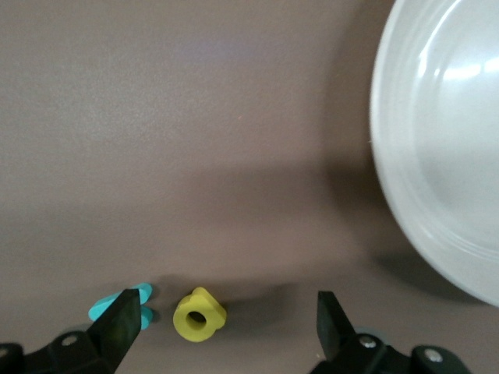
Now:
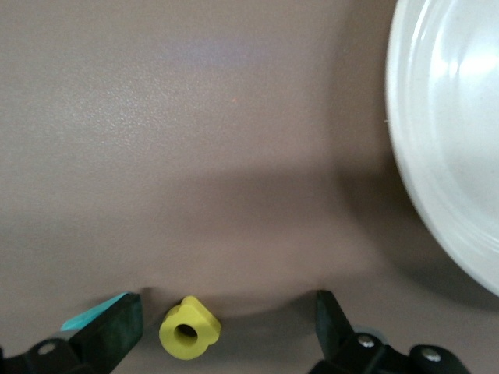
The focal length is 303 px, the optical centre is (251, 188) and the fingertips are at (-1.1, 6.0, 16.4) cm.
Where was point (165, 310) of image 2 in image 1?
[178, 299]
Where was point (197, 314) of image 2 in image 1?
[206, 303]
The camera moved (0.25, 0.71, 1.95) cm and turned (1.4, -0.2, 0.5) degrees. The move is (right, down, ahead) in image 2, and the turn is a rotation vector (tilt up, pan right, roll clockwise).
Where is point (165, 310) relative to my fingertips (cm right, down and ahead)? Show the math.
Match in image 1: (178, 299)
Lens distortion: small
Without the rotation = (178, 299) rotated by (-1.4, 0.2, -0.5) degrees = (179, 308)
Disparity in x = 179 - 165 = 14 px
Pixels from centre = 179 - 251 = -72 px
Depth = (focal length * move right - pixels from centre * move ahead) / disparity = (303 * 0.25 - (-72) * 1.95) / 14 = (75.75 - (-140.4)) / 14 = 216.15 / 14 = 15.4 cm
Right of the camera = (x - centre x) * depth / focal length = (165 - 251) * 15.4 / 303 = -4.4 cm
Down from the camera = (y - centre y) * depth / focal length = (310 - 188) * 15.4 / 303 = 6.2 cm
From the fingertips = (right, down, depth) - fingertips = (-4.4, 6.2, 15.4) - (-1.1, 6.0, 16.4) = (-3.3, 0.2, -1.0) cm
Between the fingers? maybe
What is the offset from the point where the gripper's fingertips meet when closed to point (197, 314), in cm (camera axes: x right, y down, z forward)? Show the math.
Match in image 1: (206, 303)
Lens distortion: small
Without the rotation = (206, 303) rotated by (-1.4, 0.2, -0.5) degrees = (208, 312)
Disparity in x = 208 - 197 = 11 px
Pixels from centre = 208 - 251 = -43 px
Depth = (focal length * move right - pixels from centre * move ahead) / disparity = (303 * 0.25 - (-43) * 1.95) / 11 = (75.75 - (-83.85)) / 11 = 159.6 / 11 = 14.5 cm
Right of the camera = (x - centre x) * depth / focal length = (197 - 251) * 14.5 / 303 = -2.6 cm
Down from the camera = (y - centre y) * depth / focal length = (314 - 188) * 14.5 / 303 = 6.0 cm
From the fingertips = (right, down, depth) - fingertips = (-2.6, 6.0, 14.5) - (-1.1, 6.0, 16.4) = (-1.5, 0.0, -1.9) cm
Between the fingers? yes
